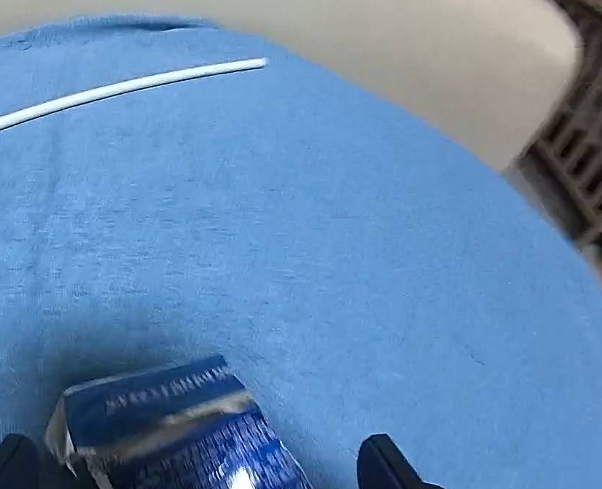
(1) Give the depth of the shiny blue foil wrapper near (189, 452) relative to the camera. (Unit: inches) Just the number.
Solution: 5.6
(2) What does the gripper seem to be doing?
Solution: Reaching to pick up an item
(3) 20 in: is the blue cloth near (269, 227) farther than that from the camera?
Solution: no
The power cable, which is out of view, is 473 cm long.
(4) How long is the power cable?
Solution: The power cable is 473 cm long.
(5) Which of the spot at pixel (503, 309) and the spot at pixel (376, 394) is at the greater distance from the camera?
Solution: spot at pixel (503, 309)
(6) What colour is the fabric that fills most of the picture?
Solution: The fabric is blue.
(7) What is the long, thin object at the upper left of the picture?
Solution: A thin white stick or tube
